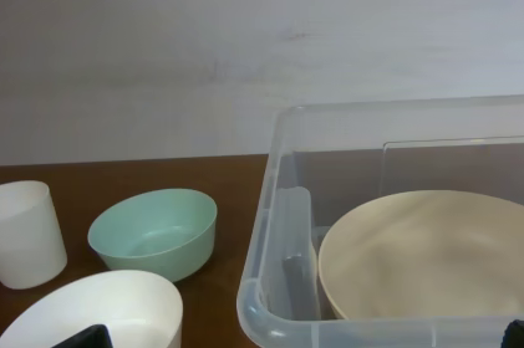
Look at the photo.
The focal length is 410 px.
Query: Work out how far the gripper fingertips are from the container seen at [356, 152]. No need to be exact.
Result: about 12 inches
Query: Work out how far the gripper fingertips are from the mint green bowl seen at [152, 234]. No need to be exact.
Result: about 15 inches
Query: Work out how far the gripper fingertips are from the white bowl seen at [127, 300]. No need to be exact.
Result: about 10 inches
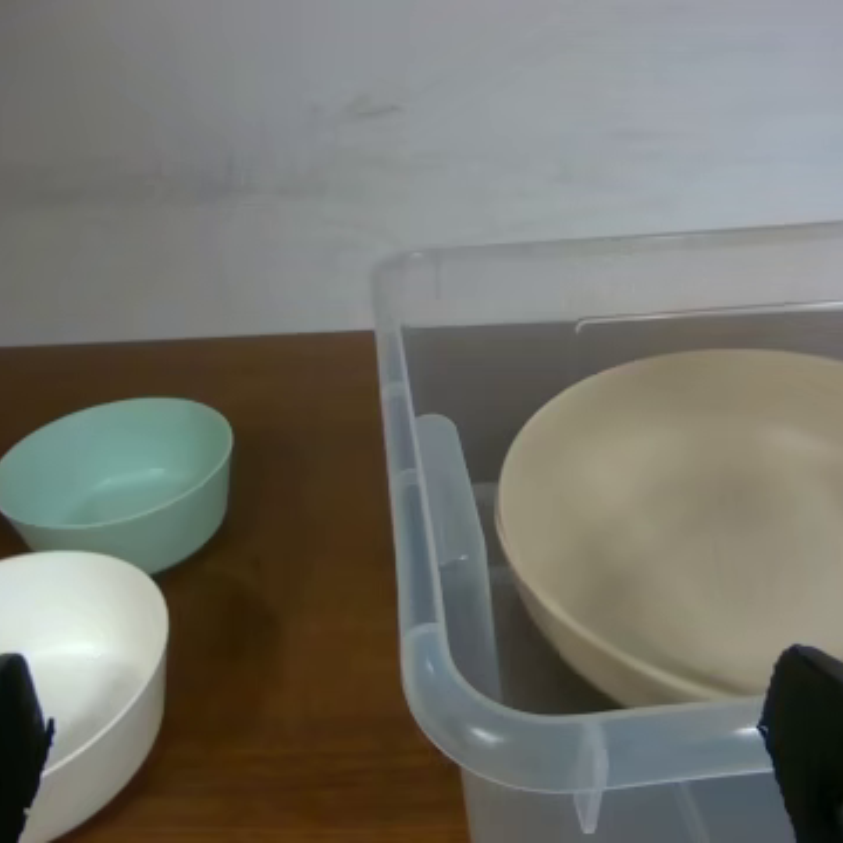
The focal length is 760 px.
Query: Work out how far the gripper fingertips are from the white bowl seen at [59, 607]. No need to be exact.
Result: about 11 inches
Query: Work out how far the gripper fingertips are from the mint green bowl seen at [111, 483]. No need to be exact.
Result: about 15 inches
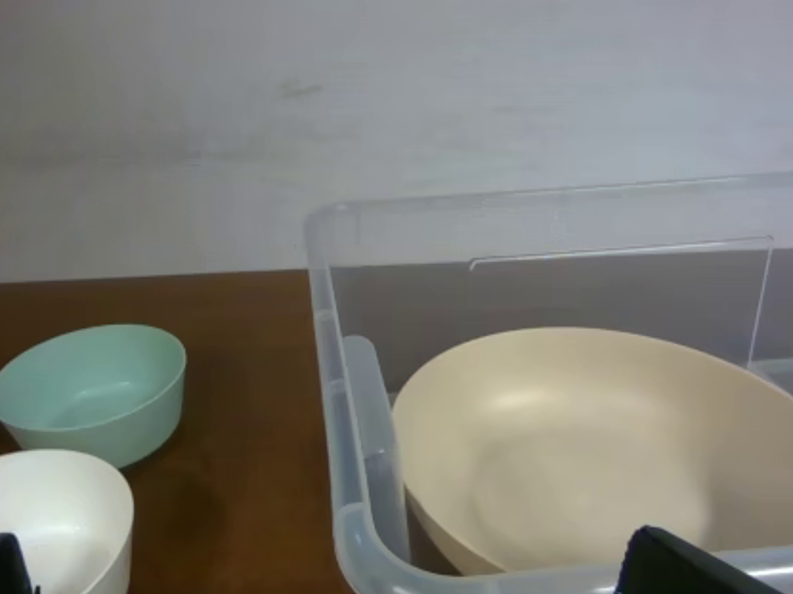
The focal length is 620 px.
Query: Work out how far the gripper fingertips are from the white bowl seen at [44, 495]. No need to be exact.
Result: about 11 inches
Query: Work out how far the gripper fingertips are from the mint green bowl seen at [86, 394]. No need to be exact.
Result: about 15 inches
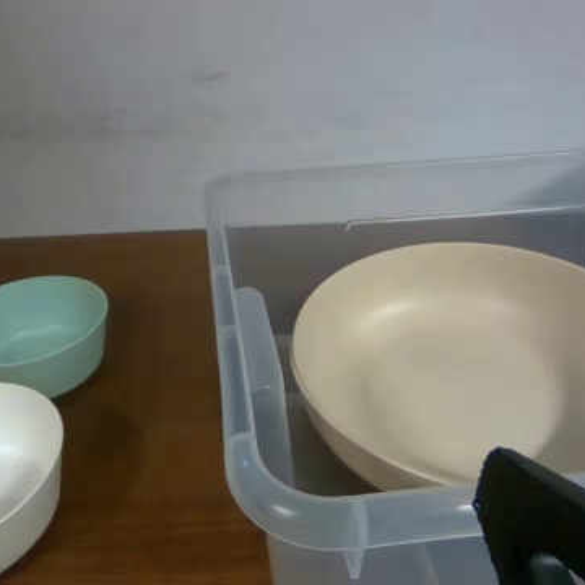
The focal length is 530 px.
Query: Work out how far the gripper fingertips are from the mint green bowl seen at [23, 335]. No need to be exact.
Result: about 15 inches
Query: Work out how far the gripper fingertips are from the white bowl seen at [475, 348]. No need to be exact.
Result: about 12 inches
